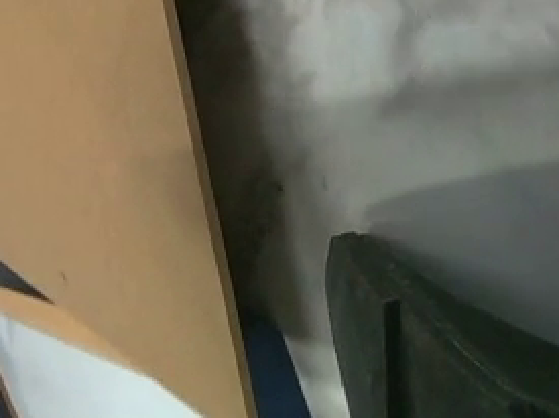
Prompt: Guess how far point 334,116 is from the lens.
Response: 14.5 centimeters

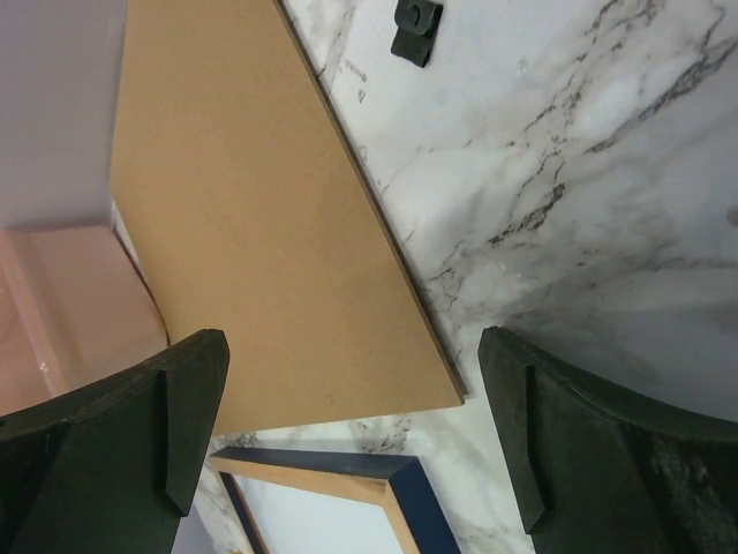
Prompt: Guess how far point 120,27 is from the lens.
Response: 31.9 centimeters

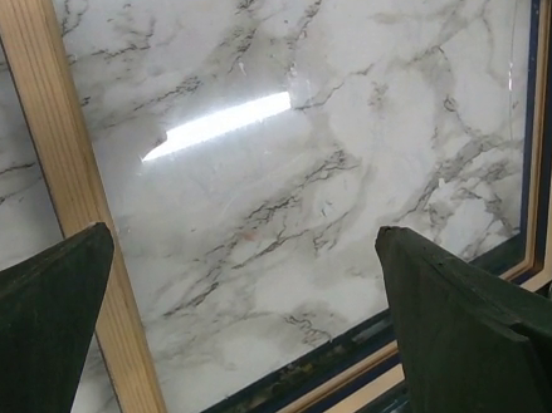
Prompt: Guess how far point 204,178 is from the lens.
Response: 22.9 centimeters

